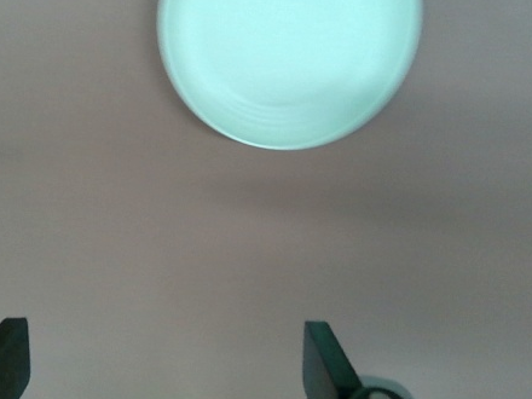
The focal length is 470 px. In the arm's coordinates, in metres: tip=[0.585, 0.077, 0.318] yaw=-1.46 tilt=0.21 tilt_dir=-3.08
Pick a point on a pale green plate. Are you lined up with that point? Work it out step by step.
Pale green plate: at (290, 5)
Where the gripper would land: (190, 120)
Error right in the picture ~ 0.095 m
Error up in the picture ~ 0.108 m
Picture right, in the arm's axes = (cos(yaw), sin(yaw)) = (cos(-1.46), sin(-1.46)) = (0.111, -0.994)
Picture up, in the arm's axes = (-sin(yaw), cos(yaw)) = (0.994, 0.111)
Move = error right * picture right + error up * picture up = 0.095 * (0.111, -0.994) + 0.108 * (0.994, 0.111) = (0.118, -0.082) m
Target = tip + move = (0.585, 0.077) + (0.118, -0.082) = (0.703, -0.005) m
Length of the move = sqrt(0.118**2 + (-0.082)**2) = 0.144 m
Lined up (within 0.02 m)? 0.144 >= 0.02, so no
